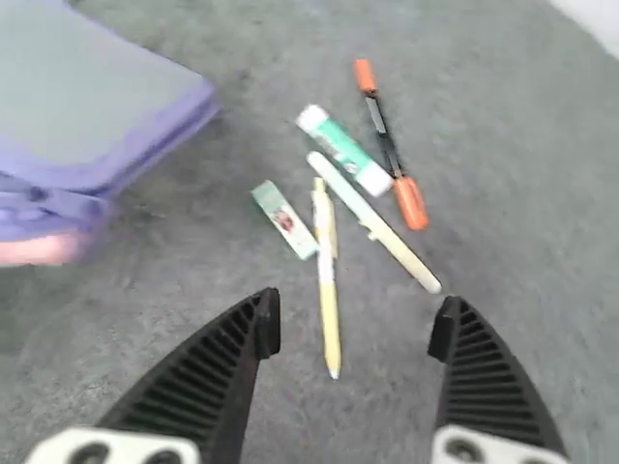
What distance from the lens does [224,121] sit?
1.053 feet

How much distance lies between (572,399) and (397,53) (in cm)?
31.3

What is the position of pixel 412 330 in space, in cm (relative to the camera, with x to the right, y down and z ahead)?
(7.1, 7.3, 32.8)

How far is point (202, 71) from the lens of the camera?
323mm

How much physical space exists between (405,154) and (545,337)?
0.185m

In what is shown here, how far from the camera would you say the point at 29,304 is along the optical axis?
275 mm

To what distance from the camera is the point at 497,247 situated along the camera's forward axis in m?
0.355

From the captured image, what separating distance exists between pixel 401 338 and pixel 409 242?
0.073 meters

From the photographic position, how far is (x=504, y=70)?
38.4cm

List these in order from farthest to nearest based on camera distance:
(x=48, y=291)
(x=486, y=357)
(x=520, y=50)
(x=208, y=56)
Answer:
(x=520, y=50)
(x=208, y=56)
(x=48, y=291)
(x=486, y=357)

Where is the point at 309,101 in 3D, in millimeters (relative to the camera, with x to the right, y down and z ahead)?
(-7, -101, 338)

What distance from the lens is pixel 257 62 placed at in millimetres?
333

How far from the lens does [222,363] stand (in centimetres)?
10.0

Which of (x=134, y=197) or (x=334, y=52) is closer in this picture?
(x=134, y=197)

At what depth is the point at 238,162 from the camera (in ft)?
1.044

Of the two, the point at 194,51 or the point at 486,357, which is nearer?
the point at 486,357

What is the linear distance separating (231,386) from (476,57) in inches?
14.70

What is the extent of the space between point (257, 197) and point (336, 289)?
0.088 metres

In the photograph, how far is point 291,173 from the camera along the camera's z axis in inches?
12.83

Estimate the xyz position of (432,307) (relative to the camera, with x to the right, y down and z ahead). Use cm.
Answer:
(8.7, 5.8, 33.4)

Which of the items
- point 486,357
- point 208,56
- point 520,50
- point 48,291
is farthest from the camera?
point 520,50

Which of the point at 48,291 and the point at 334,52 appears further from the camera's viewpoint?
the point at 334,52

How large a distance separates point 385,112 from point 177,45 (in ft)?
0.542
